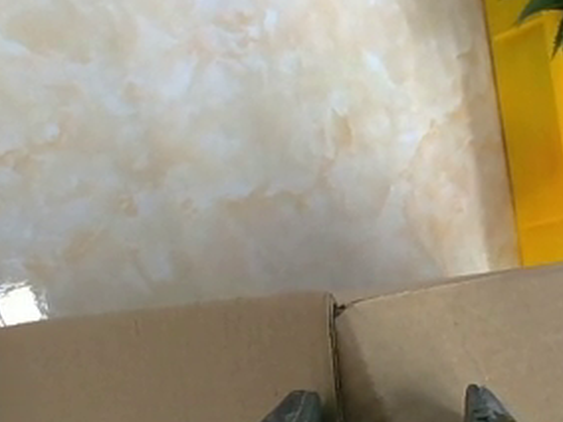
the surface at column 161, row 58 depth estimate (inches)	14.1
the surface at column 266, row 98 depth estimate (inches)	15.4
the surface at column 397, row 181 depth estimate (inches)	17.3
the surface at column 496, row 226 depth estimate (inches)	19.3
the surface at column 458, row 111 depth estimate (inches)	19.2
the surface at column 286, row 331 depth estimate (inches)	6.1
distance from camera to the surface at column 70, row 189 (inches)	12.5
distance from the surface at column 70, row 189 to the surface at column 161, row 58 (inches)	3.0
